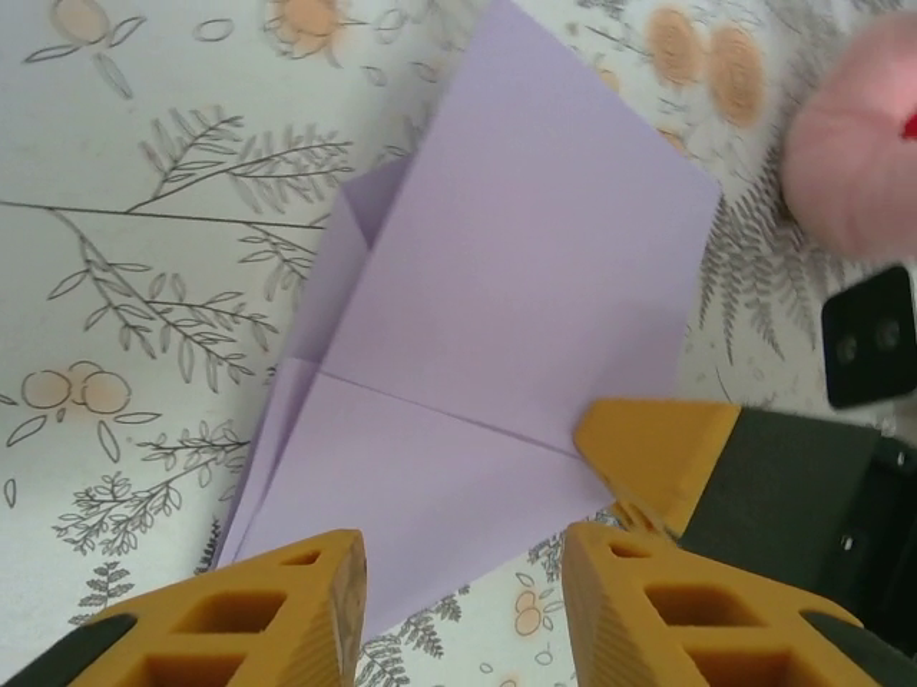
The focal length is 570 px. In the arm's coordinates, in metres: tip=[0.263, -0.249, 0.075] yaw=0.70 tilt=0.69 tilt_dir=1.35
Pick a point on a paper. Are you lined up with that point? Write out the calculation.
Paper: pixel (523, 292)
Spot straight below the gripper: (342, 478)
Offset right in the image: about 0.051 m
Offset up in the image: about 0.046 m
Image right, in the arm's axes = (cos(yaw), sin(yaw)) = (cos(0.70), sin(0.70)) = (0.765, 0.644)
Image up, in the arm's axes = (-sin(yaw), cos(yaw)) = (-0.644, 0.765)
Move = offset right * image right + offset up * image up = 0.051 * (0.765, 0.644) + 0.046 * (-0.644, 0.765) = (0.009, 0.068) m
Target = tip + move = (0.263, -0.249) + (0.009, 0.068) = (0.272, -0.181) m
Length of the move = sqrt(0.009^2 + 0.068^2) = 0.069 m
Lined up (within 0.02 m)? 0.069 >= 0.02, so no
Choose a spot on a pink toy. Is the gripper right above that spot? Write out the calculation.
Pink toy: pixel (851, 143)
Spot straight below the gripper: (342, 478)
Offset right in the image: about 0.201 m
Offset up in the image: about 0.104 m
Image right, in the arm's axes = (cos(yaw), sin(yaw)) = (cos(0.70), sin(0.70)) = (0.765, 0.644)
Image up, in the arm's axes = (-sin(yaw), cos(yaw)) = (-0.644, 0.765)
Move = offset right * image right + offset up * image up = 0.201 * (0.765, 0.644) + 0.104 * (-0.644, 0.765) = (0.087, 0.209) m
Target = tip + move = (0.263, -0.249) + (0.087, 0.209) = (0.350, -0.040) m
Length of the move = sqrt(0.087^2 + 0.209^2) = 0.226 m
Lined up (within 0.02 m)? 0.226 >= 0.02, so no
